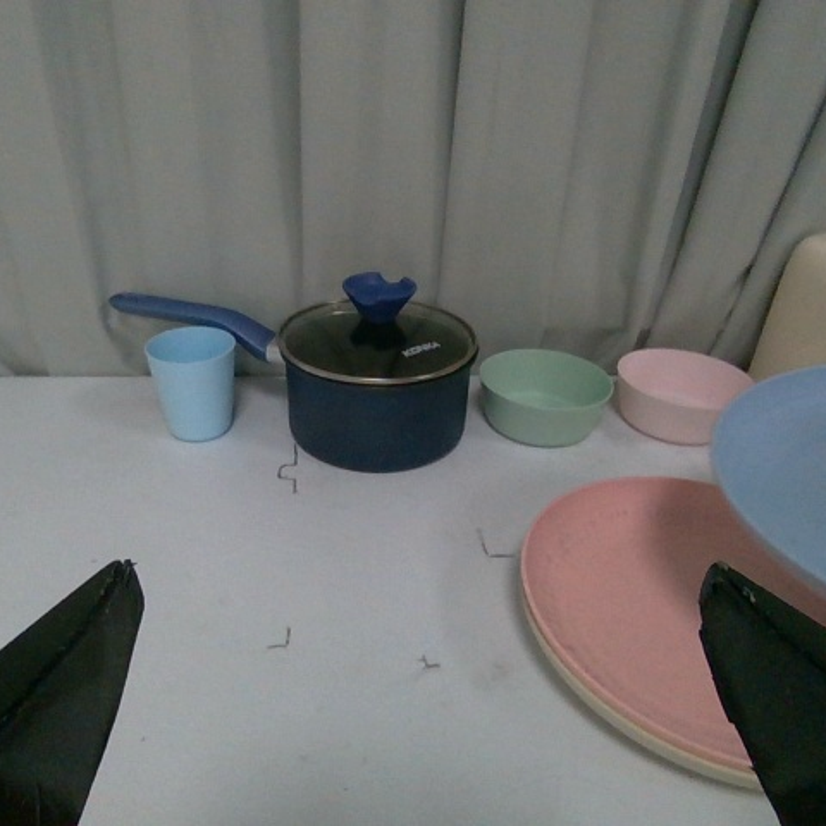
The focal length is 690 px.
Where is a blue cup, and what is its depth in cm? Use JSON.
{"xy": [190, 357], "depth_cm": 61.4}
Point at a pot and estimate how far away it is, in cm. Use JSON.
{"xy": [400, 353], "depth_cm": 54.9}
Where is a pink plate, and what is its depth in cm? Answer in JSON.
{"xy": [616, 558], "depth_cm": 46.0}
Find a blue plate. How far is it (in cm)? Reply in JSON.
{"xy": [804, 443], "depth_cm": 43.4}
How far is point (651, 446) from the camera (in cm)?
61.0
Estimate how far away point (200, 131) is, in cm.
55.6
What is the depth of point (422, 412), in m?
0.541
